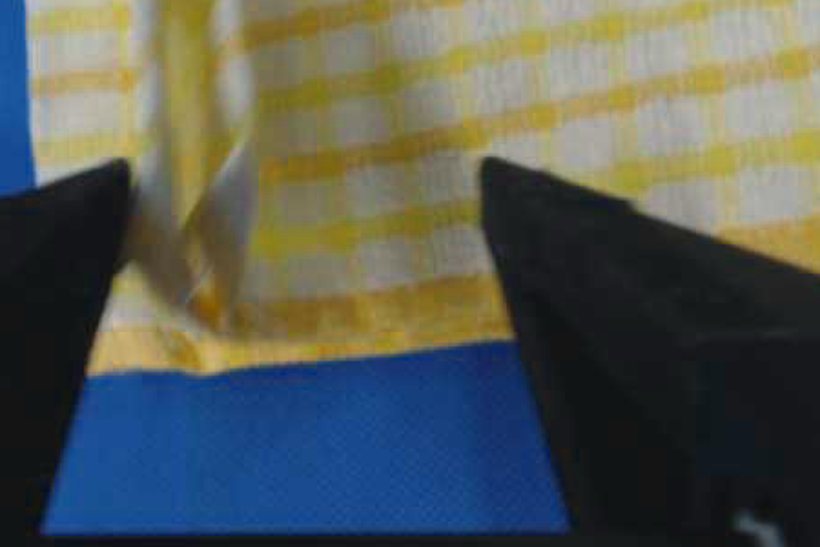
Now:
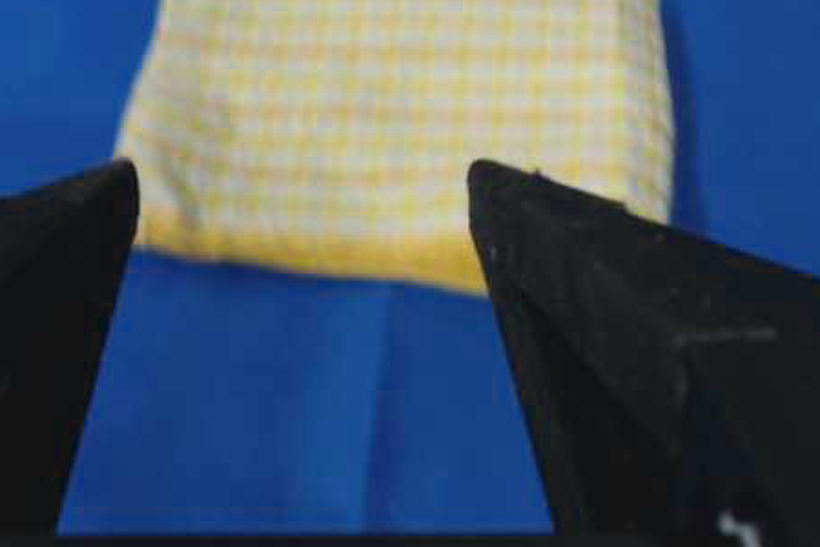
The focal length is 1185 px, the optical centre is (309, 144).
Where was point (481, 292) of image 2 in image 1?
hidden
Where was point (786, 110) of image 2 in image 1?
out of view
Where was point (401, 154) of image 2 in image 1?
[510, 68]
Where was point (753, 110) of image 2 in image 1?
out of view
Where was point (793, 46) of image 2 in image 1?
out of view
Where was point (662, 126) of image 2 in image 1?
out of view
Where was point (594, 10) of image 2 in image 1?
out of view
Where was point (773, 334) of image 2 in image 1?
on the gripper
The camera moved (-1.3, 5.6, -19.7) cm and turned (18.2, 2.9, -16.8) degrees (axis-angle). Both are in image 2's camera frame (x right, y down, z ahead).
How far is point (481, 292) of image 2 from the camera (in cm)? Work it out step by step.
Match in image 1: hidden, so can't triangulate
Depth by eye ≈ 37.2 cm
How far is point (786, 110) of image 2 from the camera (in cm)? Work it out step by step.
Match in image 1: out of view, so can't triangulate
Depth by eye ≈ 41.4 cm
